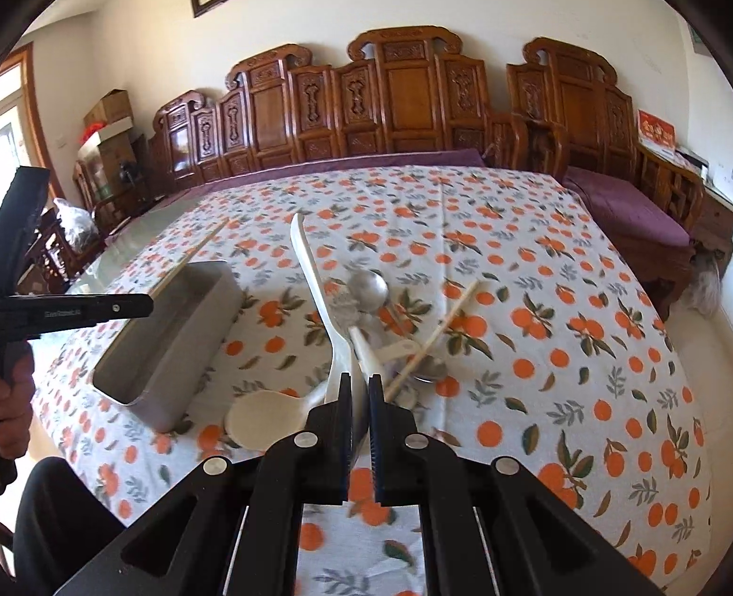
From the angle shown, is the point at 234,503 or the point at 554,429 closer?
the point at 234,503

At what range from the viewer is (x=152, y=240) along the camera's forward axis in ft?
2.04

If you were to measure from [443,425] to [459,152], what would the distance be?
47.81 inches

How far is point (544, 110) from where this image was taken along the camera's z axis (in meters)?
0.94

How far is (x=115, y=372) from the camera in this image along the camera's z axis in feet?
0.79

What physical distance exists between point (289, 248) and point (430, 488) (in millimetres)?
416

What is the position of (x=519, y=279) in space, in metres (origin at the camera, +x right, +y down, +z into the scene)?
(0.183, -0.024, 0.314)

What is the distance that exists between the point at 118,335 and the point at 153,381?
13.0 cm

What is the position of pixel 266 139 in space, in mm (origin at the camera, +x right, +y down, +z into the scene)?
(-521, -846, 1318)

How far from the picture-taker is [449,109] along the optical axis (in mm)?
1067

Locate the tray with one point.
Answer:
[168,338]

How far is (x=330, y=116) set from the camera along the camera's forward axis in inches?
47.21

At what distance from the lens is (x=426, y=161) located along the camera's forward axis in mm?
1057

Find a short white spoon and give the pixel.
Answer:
(385, 354)

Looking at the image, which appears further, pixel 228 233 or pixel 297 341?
pixel 228 233

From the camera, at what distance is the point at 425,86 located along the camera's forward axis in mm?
1039

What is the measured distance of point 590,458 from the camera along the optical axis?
0.15 meters

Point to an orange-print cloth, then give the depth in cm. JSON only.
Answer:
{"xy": [551, 347], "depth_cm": 23.6}

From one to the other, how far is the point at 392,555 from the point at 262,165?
1.65 metres

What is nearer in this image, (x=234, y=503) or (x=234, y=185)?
(x=234, y=503)

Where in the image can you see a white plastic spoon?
(310, 272)

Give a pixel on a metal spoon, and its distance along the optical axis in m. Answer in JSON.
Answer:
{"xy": [369, 288], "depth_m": 0.312}
